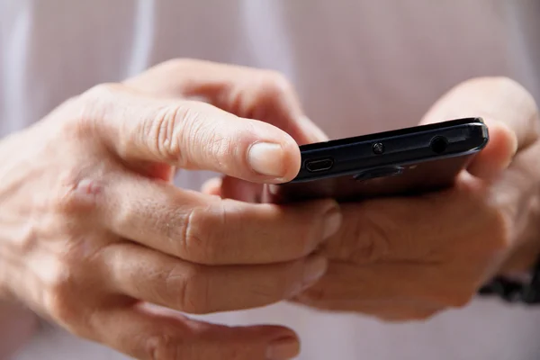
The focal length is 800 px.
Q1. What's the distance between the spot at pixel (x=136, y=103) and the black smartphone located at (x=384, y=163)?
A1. 89 mm

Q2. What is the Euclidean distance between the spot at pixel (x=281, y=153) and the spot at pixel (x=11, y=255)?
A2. 141 mm

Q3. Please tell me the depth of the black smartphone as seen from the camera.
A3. 246 mm

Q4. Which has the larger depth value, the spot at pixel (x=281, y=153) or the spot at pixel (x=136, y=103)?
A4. The spot at pixel (x=136, y=103)

